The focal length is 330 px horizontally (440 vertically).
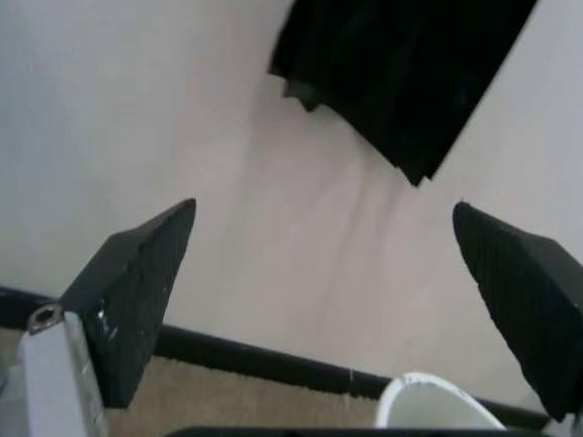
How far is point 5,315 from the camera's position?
451mm

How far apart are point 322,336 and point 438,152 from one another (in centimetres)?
33.2

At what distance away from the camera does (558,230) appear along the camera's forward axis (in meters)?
0.623

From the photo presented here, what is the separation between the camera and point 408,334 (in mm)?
673

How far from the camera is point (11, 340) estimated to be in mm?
453

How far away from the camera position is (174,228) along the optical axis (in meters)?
0.109

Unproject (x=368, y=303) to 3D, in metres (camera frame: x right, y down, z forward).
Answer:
(0.147, 0.120, 0.614)

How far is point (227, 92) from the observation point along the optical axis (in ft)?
1.316

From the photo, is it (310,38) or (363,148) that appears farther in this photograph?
(363,148)

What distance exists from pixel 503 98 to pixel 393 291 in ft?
0.986

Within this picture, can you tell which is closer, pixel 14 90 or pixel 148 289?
pixel 148 289

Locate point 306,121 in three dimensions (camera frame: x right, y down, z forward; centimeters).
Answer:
(2.1, -9.8, 44.2)

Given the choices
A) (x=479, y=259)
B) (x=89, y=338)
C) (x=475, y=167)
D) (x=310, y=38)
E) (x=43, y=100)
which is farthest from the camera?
(x=475, y=167)

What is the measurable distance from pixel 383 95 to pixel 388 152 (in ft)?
0.218

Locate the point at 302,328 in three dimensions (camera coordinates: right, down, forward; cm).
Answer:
(2.1, 15.2, 60.7)

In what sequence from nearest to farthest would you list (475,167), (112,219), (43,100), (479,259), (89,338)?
(89,338)
(479,259)
(43,100)
(112,219)
(475,167)

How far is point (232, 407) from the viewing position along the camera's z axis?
565 mm

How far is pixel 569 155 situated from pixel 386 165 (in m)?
0.339

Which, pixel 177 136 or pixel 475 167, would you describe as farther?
pixel 475 167

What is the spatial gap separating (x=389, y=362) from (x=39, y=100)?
2.232 ft

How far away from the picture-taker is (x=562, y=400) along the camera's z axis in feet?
0.260

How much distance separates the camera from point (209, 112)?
1.337ft

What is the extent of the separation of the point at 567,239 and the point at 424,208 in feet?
1.123
